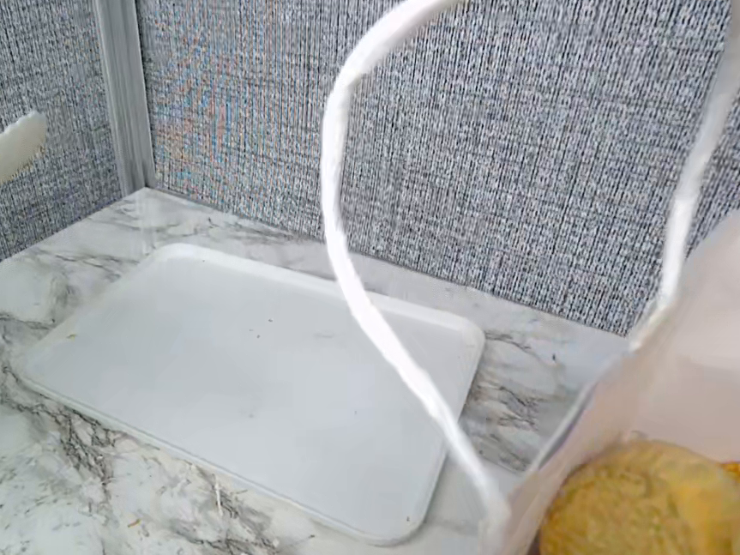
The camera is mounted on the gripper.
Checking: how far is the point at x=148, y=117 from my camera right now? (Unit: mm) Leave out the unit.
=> 864
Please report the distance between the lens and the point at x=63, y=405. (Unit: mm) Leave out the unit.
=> 477
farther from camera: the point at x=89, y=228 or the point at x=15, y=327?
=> point at x=89, y=228
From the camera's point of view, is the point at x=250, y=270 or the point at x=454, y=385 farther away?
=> point at x=250, y=270
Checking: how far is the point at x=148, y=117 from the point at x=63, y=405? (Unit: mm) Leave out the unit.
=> 520
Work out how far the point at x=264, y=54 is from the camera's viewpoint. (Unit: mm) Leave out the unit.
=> 740
